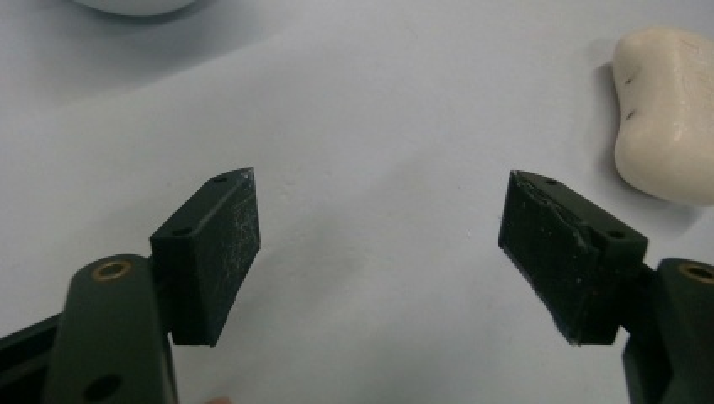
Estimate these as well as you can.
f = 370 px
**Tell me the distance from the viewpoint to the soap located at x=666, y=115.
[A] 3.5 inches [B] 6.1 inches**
B

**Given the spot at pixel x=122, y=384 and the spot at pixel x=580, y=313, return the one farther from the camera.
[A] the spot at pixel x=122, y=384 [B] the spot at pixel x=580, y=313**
B

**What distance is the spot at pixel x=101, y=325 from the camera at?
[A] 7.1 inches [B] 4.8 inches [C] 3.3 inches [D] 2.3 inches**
D

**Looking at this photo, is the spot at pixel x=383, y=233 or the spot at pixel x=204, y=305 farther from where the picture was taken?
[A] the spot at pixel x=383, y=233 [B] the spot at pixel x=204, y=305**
A

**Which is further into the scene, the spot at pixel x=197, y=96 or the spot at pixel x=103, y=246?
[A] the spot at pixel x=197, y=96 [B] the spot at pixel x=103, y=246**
A

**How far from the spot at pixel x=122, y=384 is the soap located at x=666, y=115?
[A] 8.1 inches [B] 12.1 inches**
A

